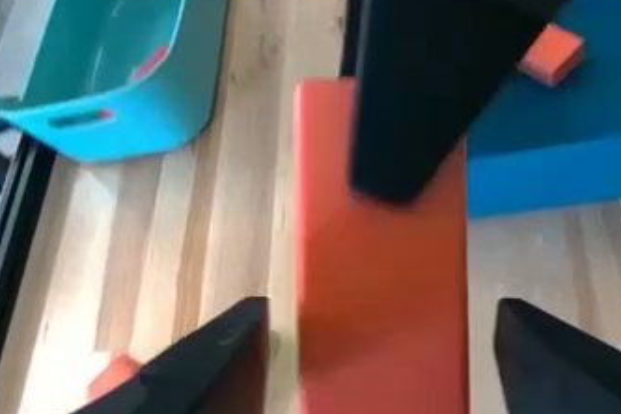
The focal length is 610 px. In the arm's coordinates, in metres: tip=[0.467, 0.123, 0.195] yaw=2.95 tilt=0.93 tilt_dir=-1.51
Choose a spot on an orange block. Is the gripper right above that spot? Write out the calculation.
Orange block: pixel (383, 286)
Going straight down, the gripper lands at: (393, 329)
Offset right in the picture ≈ 0.003 m
Offset up in the picture ≈ 0.002 m
Picture right, in the arm's axes = (cos(yaw), sin(yaw)) = (cos(2.95), sin(2.95)) = (-0.982, 0.190)
Picture up, in the arm's axes = (-sin(yaw), cos(yaw)) = (-0.190, -0.982)
Move = offset right × picture right + offset up × picture up = 0.003 × (-0.982, 0.190) + 0.002 × (-0.190, -0.982) = (-0.003, -0.001) m
Target = tip + move = (0.467, 0.123) + (-0.003, -0.001) = (0.464, 0.122) m
Distance to move = √((-0.003)² + (-0.001)²) = 0.003 m
Lined up (within 0.02 m)? 0.003 < 0.02, so yes
